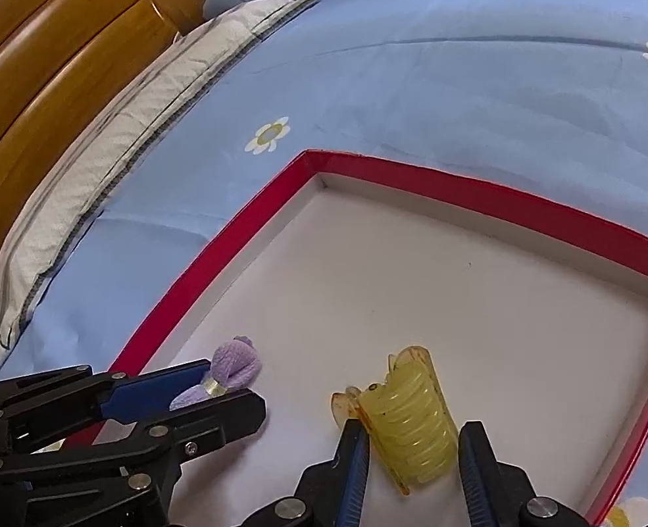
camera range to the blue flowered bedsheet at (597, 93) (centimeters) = 18.6
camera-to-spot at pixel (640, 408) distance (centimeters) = 9.2
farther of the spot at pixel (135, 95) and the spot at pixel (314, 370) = spot at pixel (135, 95)
